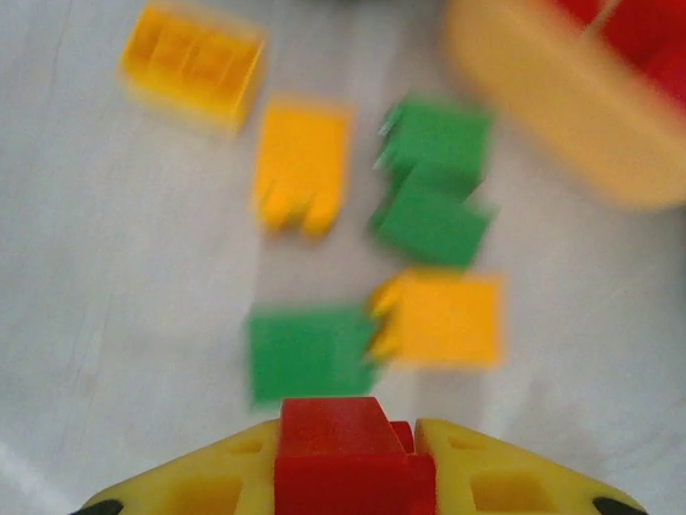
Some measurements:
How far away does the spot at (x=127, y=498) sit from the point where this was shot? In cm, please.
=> Its depth is about 6.3 centimetres.
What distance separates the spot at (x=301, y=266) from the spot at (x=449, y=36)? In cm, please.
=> It's about 12.2 centimetres.
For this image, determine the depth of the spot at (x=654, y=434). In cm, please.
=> I'd say 19.7 centimetres.
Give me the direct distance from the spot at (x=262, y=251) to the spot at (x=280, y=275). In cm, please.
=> About 1.2 centimetres.
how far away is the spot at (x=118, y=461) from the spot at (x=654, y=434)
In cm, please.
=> Around 21.2 centimetres, point to point.
